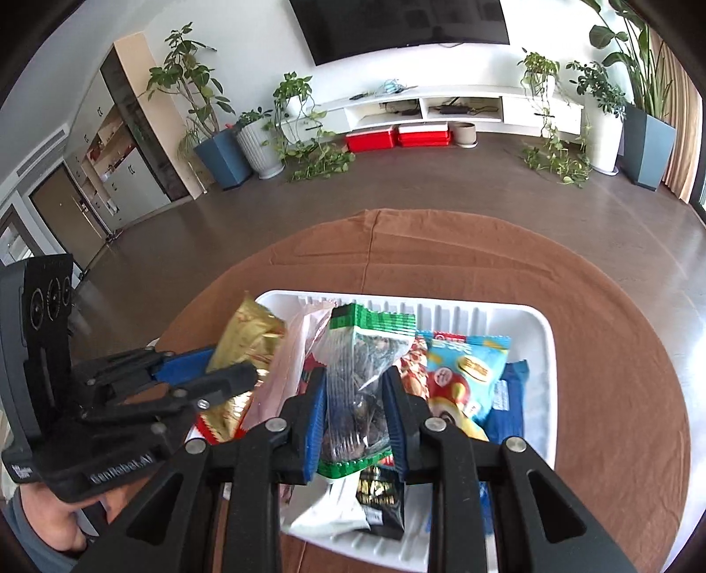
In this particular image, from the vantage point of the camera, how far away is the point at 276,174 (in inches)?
77.65

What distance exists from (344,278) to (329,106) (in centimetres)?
181.9

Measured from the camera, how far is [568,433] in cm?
13.3

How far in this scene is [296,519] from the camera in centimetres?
10.1

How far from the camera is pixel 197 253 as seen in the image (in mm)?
1607

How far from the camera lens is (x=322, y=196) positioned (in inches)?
59.04

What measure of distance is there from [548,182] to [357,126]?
1284 mm

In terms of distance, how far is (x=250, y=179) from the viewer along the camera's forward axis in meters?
2.14

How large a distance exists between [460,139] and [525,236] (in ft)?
5.44

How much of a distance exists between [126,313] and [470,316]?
231.0 cm

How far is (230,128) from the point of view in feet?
5.55

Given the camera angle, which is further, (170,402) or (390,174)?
(390,174)

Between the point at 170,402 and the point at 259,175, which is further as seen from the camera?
the point at 259,175

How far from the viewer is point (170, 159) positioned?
1.97 metres

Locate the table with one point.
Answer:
(618, 352)

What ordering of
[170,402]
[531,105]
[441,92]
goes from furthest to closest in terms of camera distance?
[441,92]
[531,105]
[170,402]

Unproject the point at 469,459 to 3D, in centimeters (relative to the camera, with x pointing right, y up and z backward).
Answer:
(3.2, -4.3, -6.1)

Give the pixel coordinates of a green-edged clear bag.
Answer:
[362, 375]

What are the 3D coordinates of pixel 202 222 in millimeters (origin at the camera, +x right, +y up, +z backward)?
(-1268, 686, -1915)
